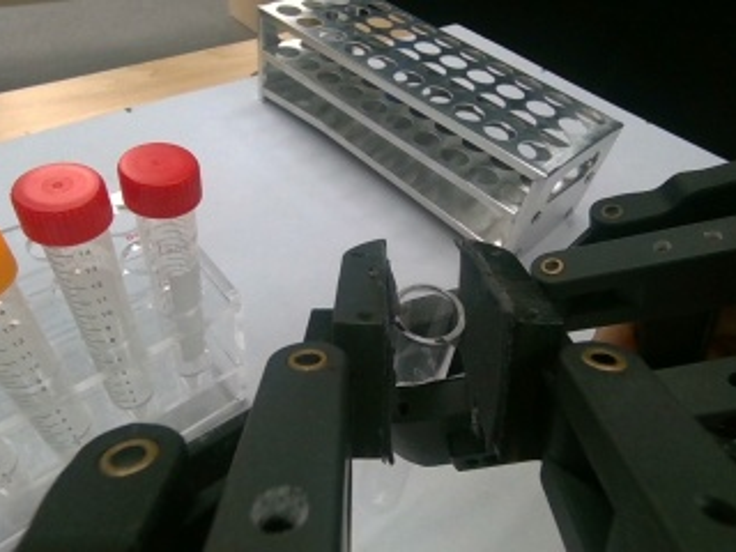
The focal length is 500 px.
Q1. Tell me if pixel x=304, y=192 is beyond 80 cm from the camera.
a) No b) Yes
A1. a) No

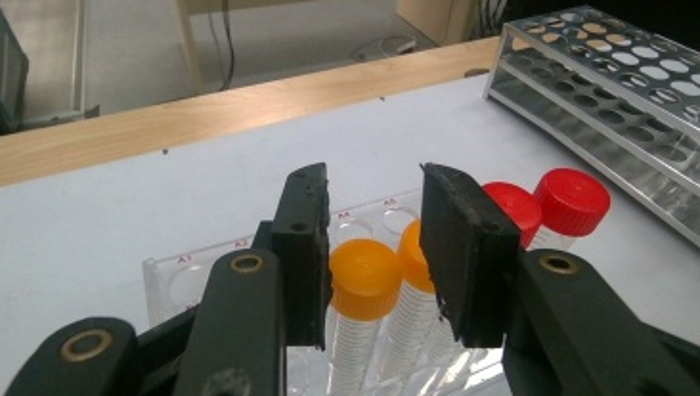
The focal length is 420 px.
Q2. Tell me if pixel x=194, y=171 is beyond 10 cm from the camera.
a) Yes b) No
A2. a) Yes

